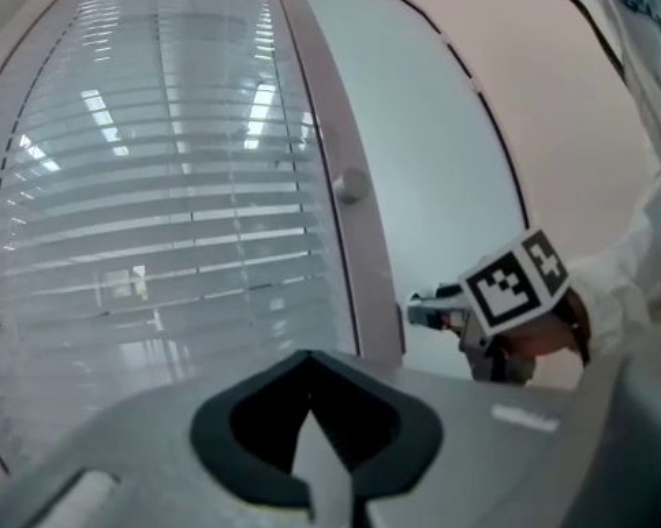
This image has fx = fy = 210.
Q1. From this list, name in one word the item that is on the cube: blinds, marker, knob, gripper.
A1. Marker

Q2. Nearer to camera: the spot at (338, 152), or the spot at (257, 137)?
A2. spot at (257, 137)

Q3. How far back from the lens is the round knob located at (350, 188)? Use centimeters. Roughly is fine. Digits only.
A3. 18

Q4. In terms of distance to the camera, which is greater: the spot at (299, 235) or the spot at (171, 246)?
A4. spot at (299, 235)

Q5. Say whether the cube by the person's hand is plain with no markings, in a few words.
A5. No, it has black-and-white patterns.

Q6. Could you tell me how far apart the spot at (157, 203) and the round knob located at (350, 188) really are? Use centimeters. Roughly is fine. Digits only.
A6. 16

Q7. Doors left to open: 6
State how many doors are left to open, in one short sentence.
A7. There are 6 doors left to open.

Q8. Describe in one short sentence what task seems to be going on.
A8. Someone seems to be using a hand-held gripper to open or close a door.

